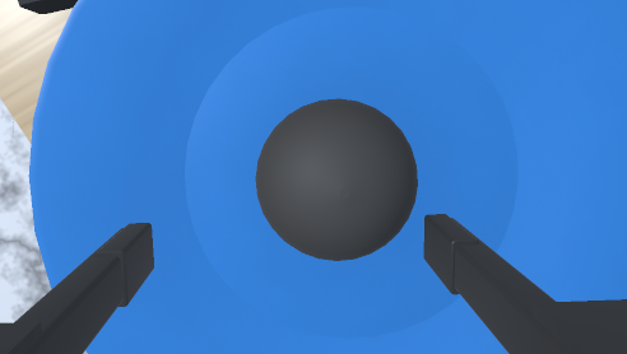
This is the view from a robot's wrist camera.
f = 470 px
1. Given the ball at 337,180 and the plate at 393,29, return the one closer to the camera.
The ball
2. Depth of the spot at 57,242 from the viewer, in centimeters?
17.5 cm
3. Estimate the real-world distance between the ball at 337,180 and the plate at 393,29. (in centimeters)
8.2 cm
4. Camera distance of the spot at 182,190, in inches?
7.6 in
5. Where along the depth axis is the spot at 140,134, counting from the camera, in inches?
7.2 in
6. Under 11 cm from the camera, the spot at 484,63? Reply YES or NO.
NO
